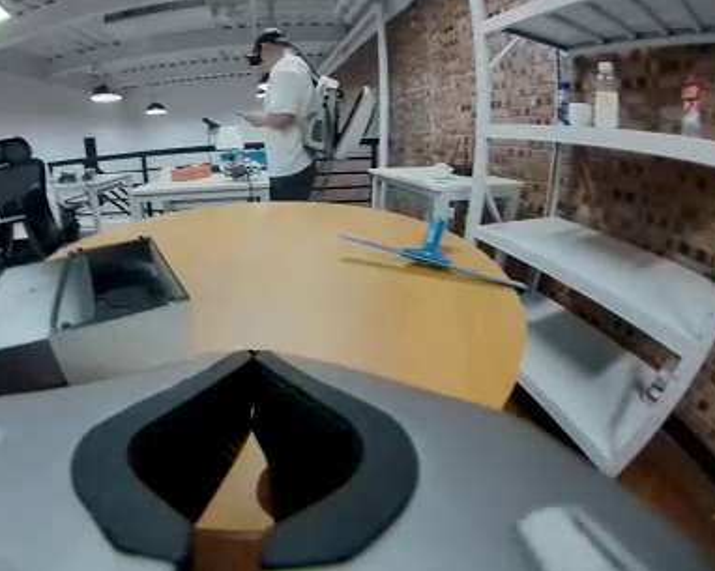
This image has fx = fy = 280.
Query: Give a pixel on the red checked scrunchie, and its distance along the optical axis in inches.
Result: not in the image
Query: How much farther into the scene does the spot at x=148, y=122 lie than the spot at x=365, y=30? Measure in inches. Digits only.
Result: 27.3
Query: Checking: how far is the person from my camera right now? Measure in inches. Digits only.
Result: 44.1
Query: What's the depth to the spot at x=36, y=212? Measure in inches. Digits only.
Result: 32.9
